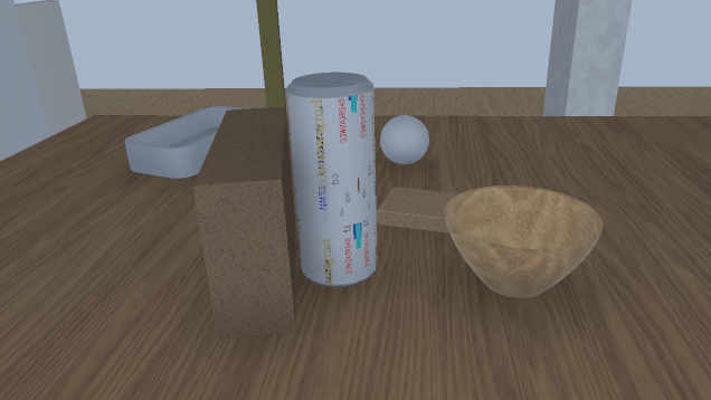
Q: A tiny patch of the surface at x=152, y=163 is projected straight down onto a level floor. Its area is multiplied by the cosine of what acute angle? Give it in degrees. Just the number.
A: 90
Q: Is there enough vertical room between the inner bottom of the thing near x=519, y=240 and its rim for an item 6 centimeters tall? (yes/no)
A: No
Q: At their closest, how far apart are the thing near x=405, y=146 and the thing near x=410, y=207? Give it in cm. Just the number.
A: 7
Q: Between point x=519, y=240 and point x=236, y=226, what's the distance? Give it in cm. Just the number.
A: 20
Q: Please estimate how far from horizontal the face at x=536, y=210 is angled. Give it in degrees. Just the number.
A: 66
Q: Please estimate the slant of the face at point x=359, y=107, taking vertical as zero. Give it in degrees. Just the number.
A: 0
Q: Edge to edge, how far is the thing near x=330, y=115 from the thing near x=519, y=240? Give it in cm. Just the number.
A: 4
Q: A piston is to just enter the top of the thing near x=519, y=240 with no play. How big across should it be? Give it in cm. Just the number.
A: 9
